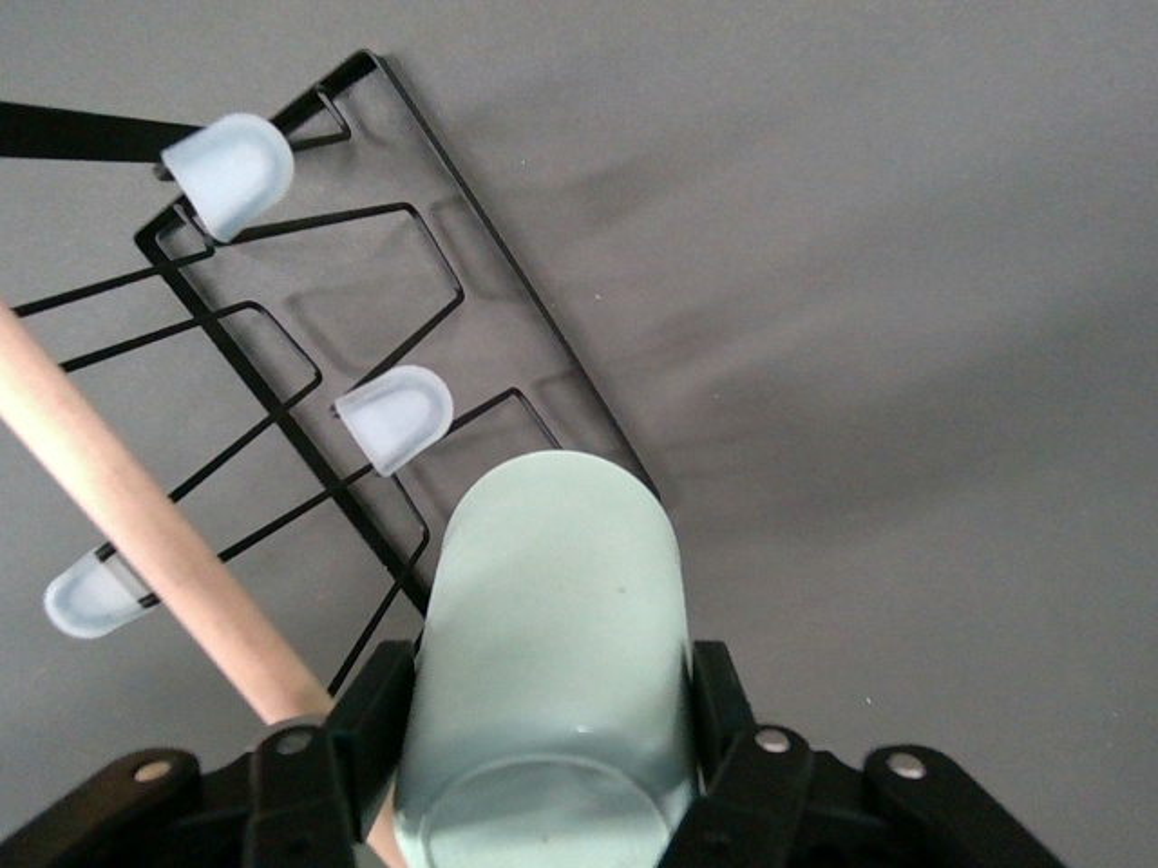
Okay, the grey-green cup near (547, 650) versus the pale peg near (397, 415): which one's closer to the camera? the grey-green cup
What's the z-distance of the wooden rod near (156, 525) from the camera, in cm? 15.0cm
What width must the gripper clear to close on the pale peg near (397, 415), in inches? 1.0in
